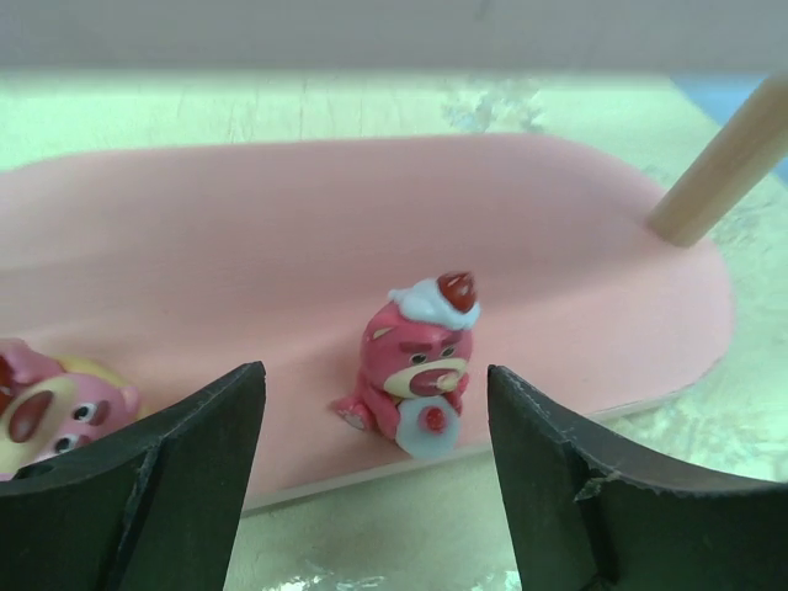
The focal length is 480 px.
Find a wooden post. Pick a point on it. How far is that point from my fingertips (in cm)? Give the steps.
Where the fingertips would meet: pixel (375, 378), depth ≈ 14.8 cm
Wooden post: pixel (751, 144), depth ≈ 21.4 cm
Forward = object depth − fingertip depth = 21.4 − 14.8 = 6.6 cm
Right of the fingertips ≈ 16.6 cm
Down from the fingertips ≈ -9.4 cm
Straight-line distance = √(forward² + right² + down²) = √(6.6² + 16.6² + (-9.4)²) = 20.2 cm
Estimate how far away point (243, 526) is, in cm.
17.8
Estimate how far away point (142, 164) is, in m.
0.23
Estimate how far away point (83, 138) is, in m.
0.28
